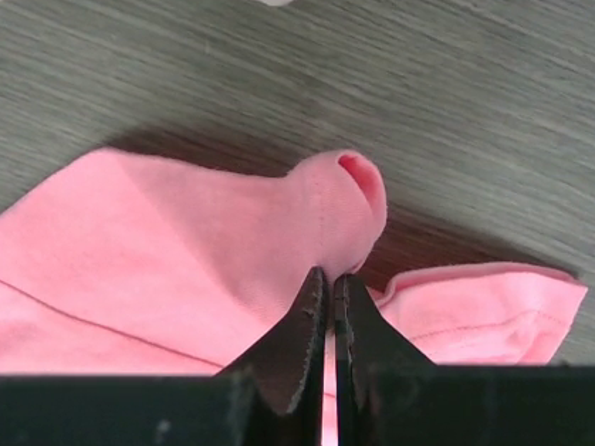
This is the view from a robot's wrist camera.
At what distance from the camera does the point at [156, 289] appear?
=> It's 0.21 meters away.
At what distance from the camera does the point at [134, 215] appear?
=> It's 0.20 meters away.
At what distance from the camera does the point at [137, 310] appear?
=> It's 0.22 meters away.
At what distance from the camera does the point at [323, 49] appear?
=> It's 0.18 meters away.
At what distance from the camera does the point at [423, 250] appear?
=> It's 0.20 meters away.
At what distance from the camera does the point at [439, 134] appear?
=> It's 0.19 meters away.
